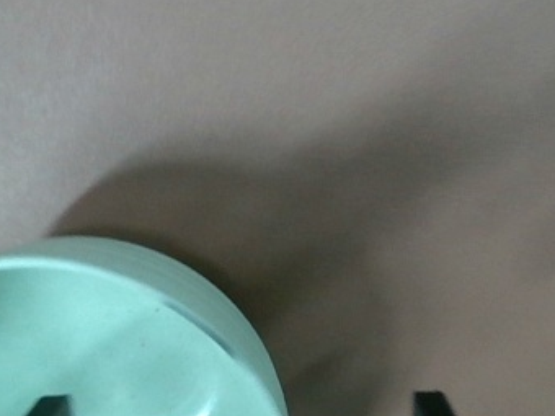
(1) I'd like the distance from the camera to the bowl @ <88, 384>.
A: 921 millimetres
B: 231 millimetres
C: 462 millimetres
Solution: B
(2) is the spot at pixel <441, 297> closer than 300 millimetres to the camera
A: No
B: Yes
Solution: B
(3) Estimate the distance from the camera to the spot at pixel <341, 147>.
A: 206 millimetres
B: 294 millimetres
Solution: A
